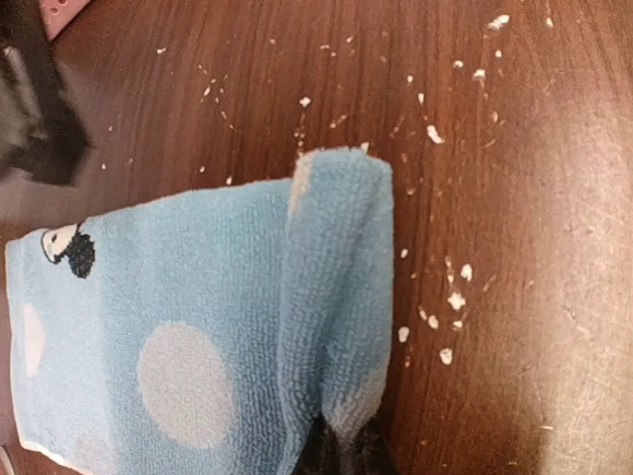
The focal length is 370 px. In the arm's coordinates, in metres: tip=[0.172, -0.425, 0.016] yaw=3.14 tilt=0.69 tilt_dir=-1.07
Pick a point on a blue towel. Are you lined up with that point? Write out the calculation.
Blue towel: at (191, 325)
Where the gripper would land, going straight down: (354, 428)
Offset right in the picture ≈ -0.051 m
Offset up in the picture ≈ 0.029 m
Picture right, in the arm's axes = (cos(yaw), sin(yaw)) = (cos(3.14), sin(3.14)) = (-1.000, 0.002)
Picture up, in the arm's axes = (-sin(yaw), cos(yaw)) = (-0.002, -1.000)
Move = offset right · picture right + offset up · picture up = -0.051 · (-1.000, 0.002) + 0.029 · (-0.002, -1.000) = (0.051, -0.029) m
Goal = tip + move = (0.172, -0.425) + (0.051, -0.029) = (0.223, -0.454) m
Distance to move = √(0.051² + (-0.029)²) = 0.059 m
Lined up (within 0.02 m)? 0.059 ≥ 0.02, so no
